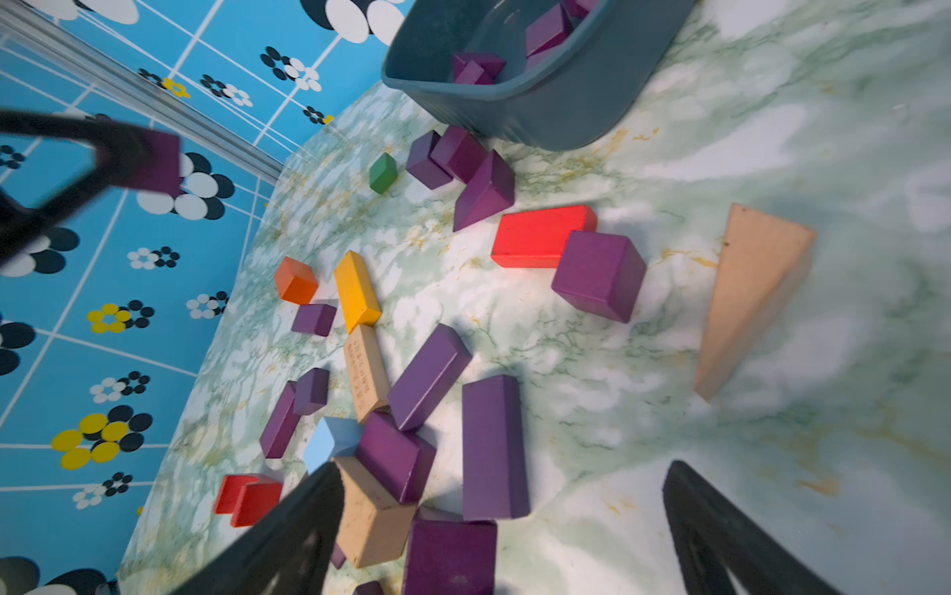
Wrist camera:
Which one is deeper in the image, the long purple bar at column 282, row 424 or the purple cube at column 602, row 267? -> The long purple bar
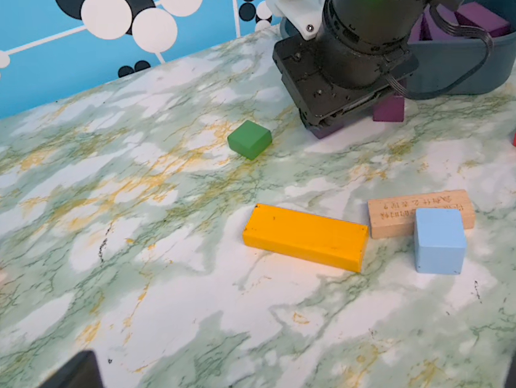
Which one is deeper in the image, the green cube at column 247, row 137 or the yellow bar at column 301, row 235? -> The green cube
